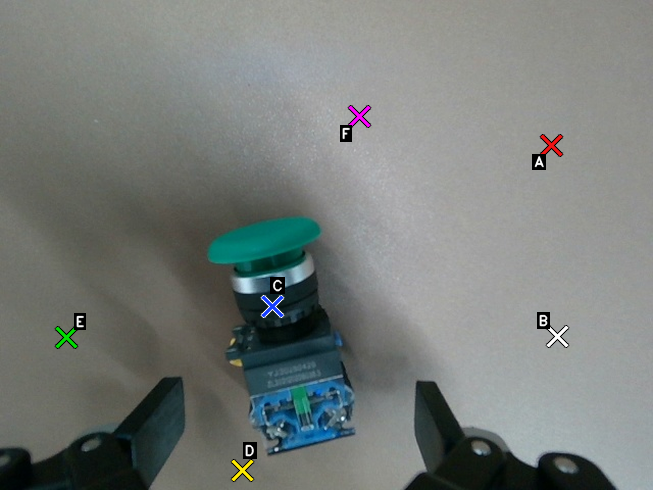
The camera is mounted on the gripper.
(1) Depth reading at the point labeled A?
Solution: The point labeled A sits 6.4in from the camera.
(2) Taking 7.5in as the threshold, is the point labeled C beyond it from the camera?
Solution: No.
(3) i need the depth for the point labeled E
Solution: The z-distance from the camera to the point labeled E is 5.9in.
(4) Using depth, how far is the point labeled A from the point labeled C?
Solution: As the crow flies, the point labeled A to the point labeled C is 5.1in.
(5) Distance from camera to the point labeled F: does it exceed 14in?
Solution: No.
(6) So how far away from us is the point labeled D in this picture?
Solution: Looking through the camera, the point labeled D is about 6.6in away.
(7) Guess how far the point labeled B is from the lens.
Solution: By my estimate, the point labeled B is 6.9in from the camera.
